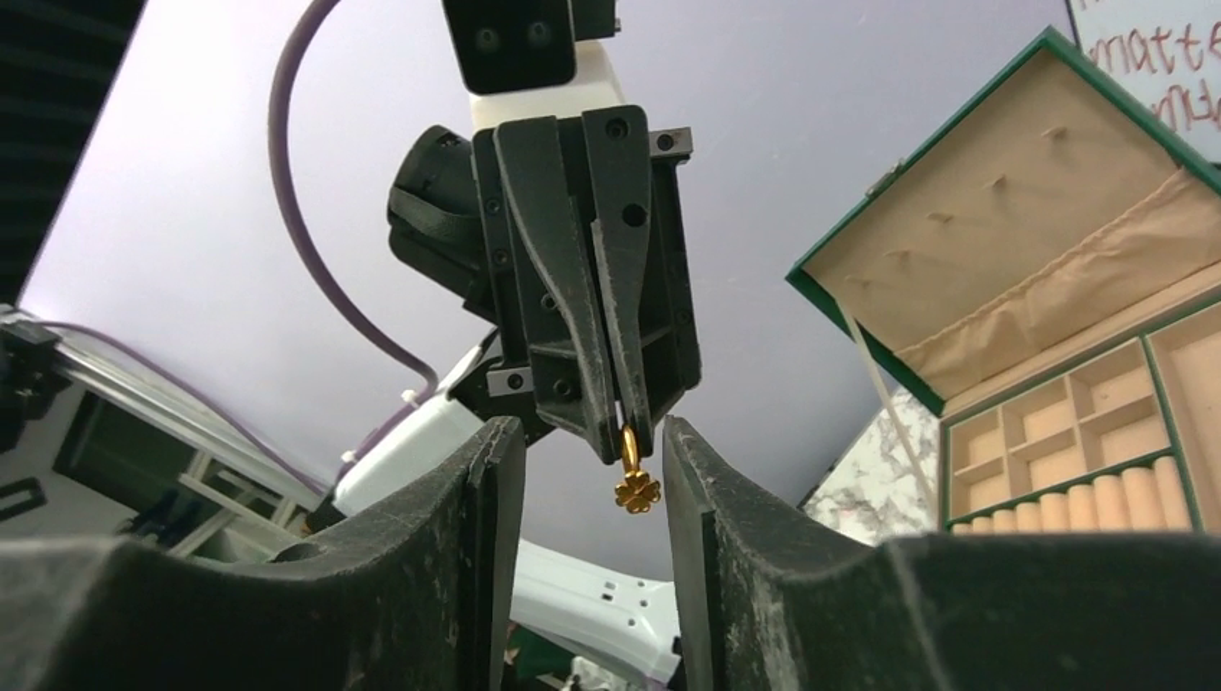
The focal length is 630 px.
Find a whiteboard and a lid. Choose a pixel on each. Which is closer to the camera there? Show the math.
Whiteboard: at (1151, 39), depth ≈ 45.0 cm
Lid: at (1040, 222), depth ≈ 40.0 cm
Compare the depths: 40.0 < 45.0
Closer: lid
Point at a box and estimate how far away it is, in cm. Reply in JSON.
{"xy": [1020, 262], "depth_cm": 41.9}
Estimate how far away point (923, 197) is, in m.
0.43
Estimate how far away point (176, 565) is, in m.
0.04
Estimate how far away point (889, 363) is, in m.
0.51
